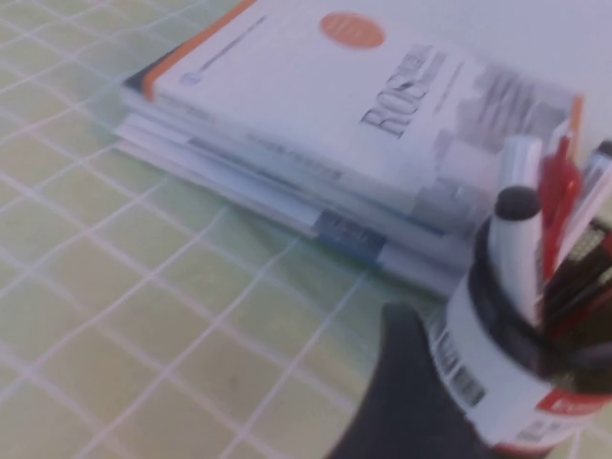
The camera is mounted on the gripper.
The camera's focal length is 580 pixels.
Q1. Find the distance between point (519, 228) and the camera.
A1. 21.2 centimeters

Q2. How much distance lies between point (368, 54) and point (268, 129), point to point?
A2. 12.4 centimeters

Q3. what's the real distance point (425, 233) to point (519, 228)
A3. 12.5 centimeters

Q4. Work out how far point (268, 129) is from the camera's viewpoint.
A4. 34.5 centimeters

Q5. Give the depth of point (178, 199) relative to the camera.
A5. 37.6 centimeters

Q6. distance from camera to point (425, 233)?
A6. 33.7 centimeters

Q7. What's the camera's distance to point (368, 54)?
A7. 42.1 centimeters

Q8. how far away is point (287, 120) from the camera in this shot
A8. 35.3 centimeters

